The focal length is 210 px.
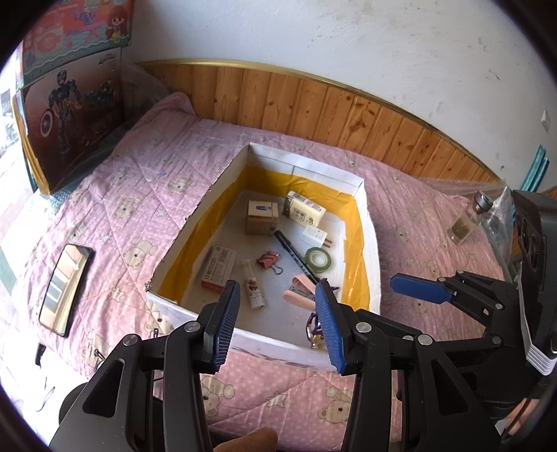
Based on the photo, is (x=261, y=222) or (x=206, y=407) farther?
(x=261, y=222)

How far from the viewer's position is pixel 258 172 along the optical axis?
1.306 ft

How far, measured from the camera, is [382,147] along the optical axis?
25.84 inches

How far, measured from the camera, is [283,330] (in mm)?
278

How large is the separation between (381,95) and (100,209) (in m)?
0.829

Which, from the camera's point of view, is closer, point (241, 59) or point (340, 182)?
point (340, 182)

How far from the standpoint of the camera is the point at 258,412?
19.6 cm

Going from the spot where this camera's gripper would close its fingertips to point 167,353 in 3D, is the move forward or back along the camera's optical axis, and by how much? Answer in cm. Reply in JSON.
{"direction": "back", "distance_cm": 7.1}

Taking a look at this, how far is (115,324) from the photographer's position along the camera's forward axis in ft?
0.735

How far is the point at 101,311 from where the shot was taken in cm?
22.7

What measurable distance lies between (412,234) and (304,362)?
1.440 ft

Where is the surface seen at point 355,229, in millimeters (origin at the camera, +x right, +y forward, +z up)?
(135, 347, 2)

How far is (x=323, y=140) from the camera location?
2.250 feet

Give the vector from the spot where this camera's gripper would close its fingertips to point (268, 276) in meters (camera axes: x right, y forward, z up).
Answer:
(-0.010, 0.201, -0.037)

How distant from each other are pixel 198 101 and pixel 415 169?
0.843 metres

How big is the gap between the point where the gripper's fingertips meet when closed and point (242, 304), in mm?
184

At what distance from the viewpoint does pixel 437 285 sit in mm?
135

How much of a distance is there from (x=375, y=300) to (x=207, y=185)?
38.8 centimetres

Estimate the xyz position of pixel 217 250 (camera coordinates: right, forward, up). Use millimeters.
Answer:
(-93, 337, -32)

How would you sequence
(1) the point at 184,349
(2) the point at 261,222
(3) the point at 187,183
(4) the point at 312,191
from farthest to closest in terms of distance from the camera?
(3) the point at 187,183
(4) the point at 312,191
(2) the point at 261,222
(1) the point at 184,349

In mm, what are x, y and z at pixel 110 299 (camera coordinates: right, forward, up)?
(-252, 244, -106)

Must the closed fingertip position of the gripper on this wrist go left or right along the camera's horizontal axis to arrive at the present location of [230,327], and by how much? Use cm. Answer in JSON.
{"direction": "left", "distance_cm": 2.1}

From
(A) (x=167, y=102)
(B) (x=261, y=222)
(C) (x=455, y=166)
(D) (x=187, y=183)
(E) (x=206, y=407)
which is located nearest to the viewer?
(E) (x=206, y=407)

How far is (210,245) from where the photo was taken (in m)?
0.329

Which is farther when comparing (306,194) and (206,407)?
(306,194)

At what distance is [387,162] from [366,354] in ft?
2.614

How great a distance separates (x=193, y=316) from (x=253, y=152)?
299mm
